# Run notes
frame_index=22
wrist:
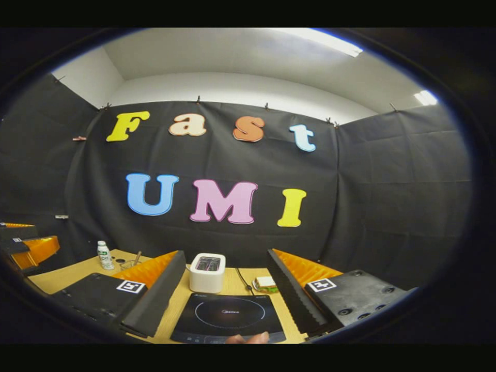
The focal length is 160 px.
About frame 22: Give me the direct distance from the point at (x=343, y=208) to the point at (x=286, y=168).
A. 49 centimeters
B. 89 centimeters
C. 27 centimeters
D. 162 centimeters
A. 49 centimeters
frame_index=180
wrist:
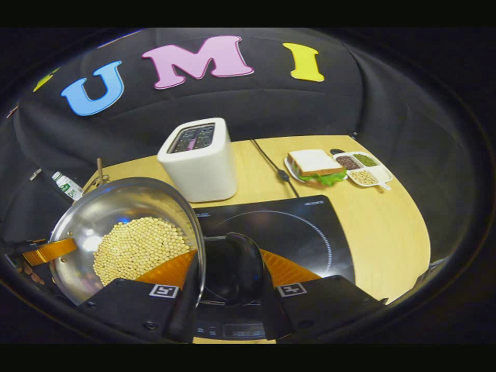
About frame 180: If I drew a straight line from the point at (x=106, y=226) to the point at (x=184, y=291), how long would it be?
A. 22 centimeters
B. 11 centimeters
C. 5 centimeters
A. 22 centimeters
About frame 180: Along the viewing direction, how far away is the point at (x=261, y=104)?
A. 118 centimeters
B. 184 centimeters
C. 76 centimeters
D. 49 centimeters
D. 49 centimeters
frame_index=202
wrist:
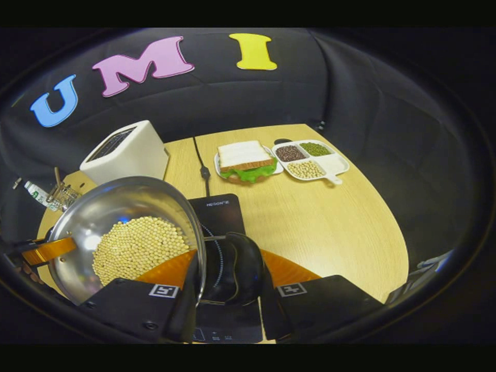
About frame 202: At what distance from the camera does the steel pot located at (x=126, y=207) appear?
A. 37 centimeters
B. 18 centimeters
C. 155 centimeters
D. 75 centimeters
B. 18 centimeters
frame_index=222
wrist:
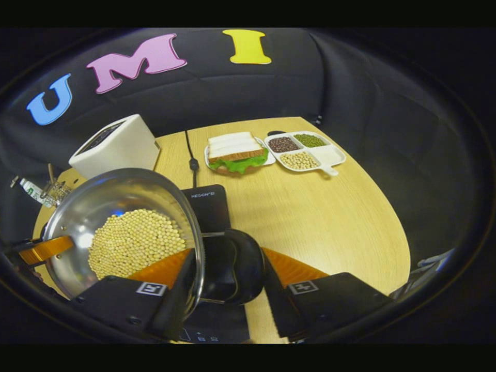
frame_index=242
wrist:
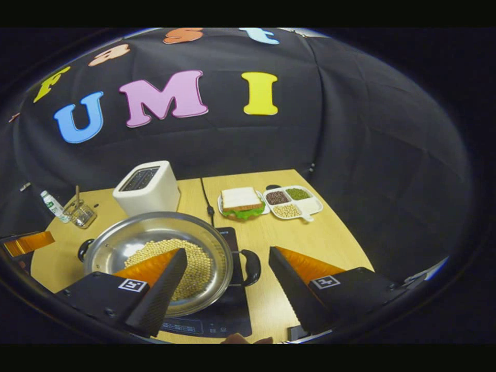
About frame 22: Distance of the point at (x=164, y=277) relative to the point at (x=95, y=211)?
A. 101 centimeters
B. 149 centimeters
A. 101 centimeters
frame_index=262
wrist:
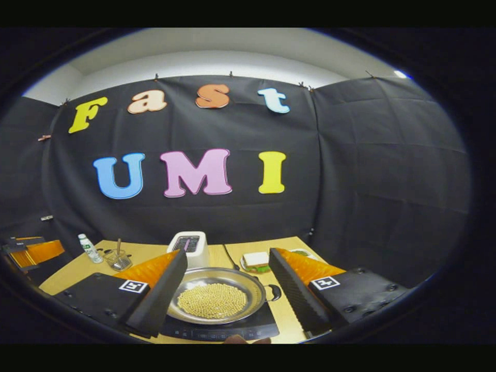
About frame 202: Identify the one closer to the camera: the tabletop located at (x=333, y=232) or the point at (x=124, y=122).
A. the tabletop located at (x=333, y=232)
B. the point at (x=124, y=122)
A. the tabletop located at (x=333, y=232)
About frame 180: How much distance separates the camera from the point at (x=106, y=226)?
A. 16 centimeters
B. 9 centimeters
A. 16 centimeters
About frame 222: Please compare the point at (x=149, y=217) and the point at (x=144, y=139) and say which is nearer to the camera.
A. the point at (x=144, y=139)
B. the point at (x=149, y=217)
B. the point at (x=149, y=217)
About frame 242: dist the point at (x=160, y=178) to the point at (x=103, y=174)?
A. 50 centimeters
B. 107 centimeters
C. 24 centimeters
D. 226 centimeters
A. 50 centimeters
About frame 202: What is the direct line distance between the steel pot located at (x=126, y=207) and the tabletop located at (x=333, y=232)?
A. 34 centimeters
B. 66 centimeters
A. 34 centimeters
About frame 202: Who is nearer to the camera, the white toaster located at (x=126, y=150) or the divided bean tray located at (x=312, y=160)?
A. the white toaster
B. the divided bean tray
A. the white toaster
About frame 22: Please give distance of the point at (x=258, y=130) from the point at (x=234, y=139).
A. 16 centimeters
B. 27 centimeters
A. 16 centimeters
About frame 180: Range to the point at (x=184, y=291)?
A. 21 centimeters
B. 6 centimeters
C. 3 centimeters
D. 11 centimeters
B. 6 centimeters
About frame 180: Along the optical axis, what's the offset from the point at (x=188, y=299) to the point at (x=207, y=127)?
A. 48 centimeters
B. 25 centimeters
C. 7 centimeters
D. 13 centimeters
B. 25 centimeters
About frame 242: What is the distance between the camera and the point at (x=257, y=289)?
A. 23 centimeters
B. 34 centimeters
A. 23 centimeters
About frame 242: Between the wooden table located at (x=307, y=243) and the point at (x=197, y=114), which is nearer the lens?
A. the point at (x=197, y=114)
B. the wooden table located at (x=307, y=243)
B. the wooden table located at (x=307, y=243)
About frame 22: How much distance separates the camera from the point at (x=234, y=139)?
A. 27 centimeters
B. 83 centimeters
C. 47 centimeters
B. 83 centimeters
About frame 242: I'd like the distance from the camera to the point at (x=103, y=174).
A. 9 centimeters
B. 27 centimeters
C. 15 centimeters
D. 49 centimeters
D. 49 centimeters
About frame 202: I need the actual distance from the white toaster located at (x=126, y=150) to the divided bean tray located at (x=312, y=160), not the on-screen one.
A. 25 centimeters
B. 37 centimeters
B. 37 centimeters
